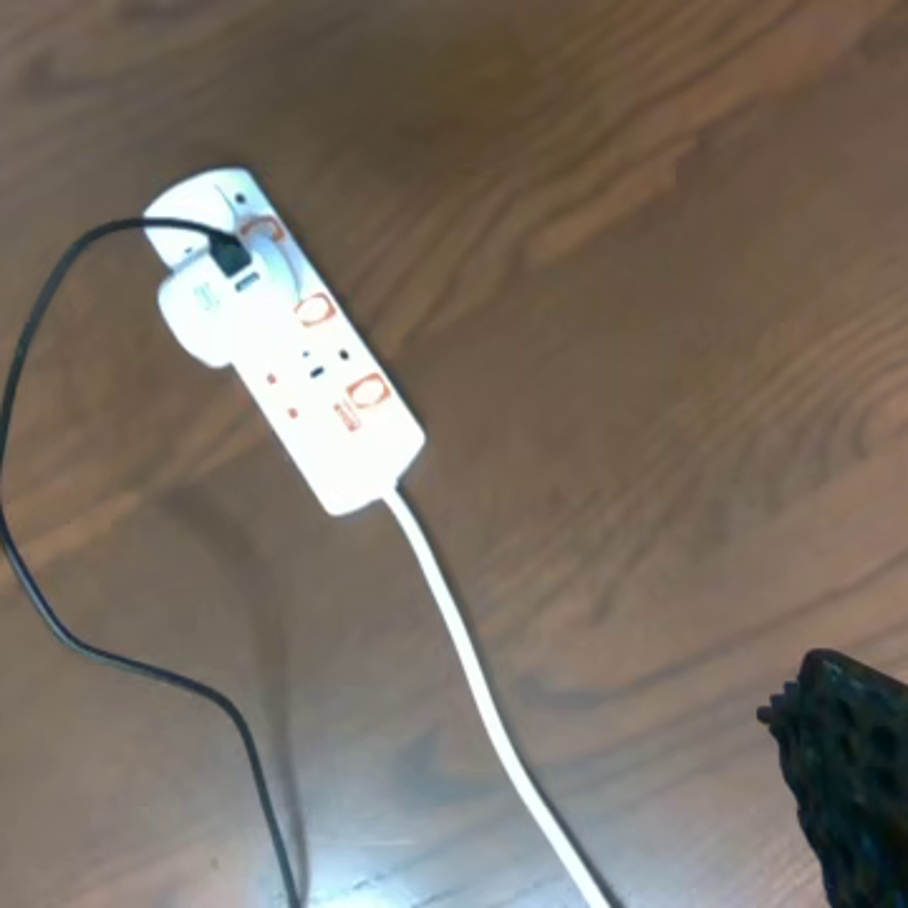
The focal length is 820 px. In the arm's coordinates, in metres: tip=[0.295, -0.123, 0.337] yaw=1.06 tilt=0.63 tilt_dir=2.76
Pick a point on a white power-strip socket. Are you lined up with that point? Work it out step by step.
White power-strip socket: at (303, 364)
Going straight down, the gripper lands at: (408, 641)
Offset right in the picture ≈ -0.053 m
Offset up in the picture ≈ 0.144 m
Picture right, in the arm's axes = (cos(yaw), sin(yaw)) = (cos(1.06), sin(1.06)) = (0.489, 0.872)
Picture up, in the arm's axes = (-sin(yaw), cos(yaw)) = (-0.872, 0.489)
Move = offset right · picture right + offset up · picture up = -0.053 · (0.489, 0.872) + 0.144 · (-0.872, 0.489) = (-0.151, 0.024) m
Goal = tip + move = (0.295, -0.123) + (-0.151, 0.024) = (0.144, -0.099) m
Distance to move = √((-0.151)² + 0.024²) = 0.153 m
Lined up (within 0.02 m)? 0.153 ≥ 0.02, so no
